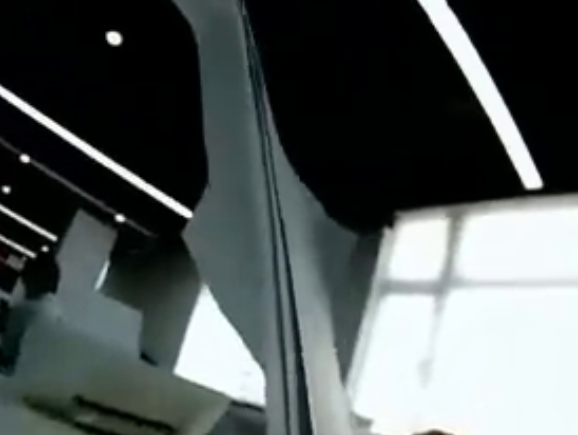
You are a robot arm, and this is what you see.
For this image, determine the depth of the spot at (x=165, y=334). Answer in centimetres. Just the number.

487.5

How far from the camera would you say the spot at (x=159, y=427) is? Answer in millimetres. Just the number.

799

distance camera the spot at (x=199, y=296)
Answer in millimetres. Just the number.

4841

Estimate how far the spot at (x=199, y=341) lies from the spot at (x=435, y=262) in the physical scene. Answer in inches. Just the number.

101.5

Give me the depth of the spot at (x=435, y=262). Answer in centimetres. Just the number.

305.1

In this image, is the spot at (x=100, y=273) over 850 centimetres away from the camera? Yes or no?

No

